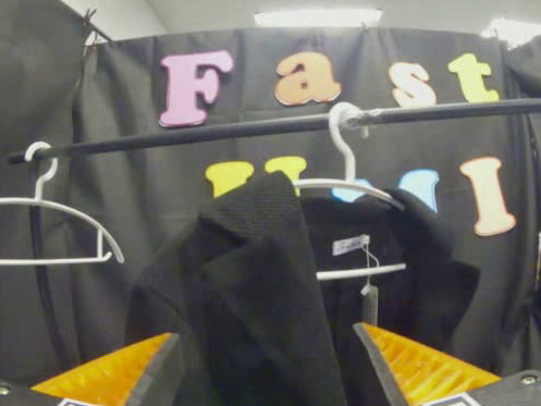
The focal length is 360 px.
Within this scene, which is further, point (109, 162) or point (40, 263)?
point (109, 162)

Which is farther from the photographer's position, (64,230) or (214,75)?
(214,75)

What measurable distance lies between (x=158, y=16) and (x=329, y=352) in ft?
10.00

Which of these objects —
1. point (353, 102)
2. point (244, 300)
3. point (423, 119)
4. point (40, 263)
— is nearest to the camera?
point (244, 300)

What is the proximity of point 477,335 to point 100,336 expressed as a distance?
49.70 inches

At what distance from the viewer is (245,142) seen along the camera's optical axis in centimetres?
111.4

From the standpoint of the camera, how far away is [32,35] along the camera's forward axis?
0.85m

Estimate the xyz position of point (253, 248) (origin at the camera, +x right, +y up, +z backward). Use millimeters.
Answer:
(-13, -39, -256)

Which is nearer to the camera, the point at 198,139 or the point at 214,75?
the point at 198,139

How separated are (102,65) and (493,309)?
1809mm

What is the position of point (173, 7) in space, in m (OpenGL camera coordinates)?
(-0.844, 1.894, -2.469)

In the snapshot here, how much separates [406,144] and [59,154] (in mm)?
1016

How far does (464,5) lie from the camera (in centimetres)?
221.2

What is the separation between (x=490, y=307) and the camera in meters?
0.99

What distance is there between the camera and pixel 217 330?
0.809 feet

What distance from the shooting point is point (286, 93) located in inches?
45.81

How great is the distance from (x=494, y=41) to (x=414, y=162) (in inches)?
38.38

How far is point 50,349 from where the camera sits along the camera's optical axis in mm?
839

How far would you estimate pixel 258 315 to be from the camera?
9.86 inches

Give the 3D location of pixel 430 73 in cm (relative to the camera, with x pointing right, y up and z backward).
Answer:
(65.1, 56.5, -119.7)

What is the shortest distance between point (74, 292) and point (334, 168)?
0.98 metres

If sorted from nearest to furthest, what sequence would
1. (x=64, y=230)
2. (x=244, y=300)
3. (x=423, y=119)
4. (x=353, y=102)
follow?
(x=244, y=300)
(x=423, y=119)
(x=64, y=230)
(x=353, y=102)

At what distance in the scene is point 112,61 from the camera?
118.3 cm
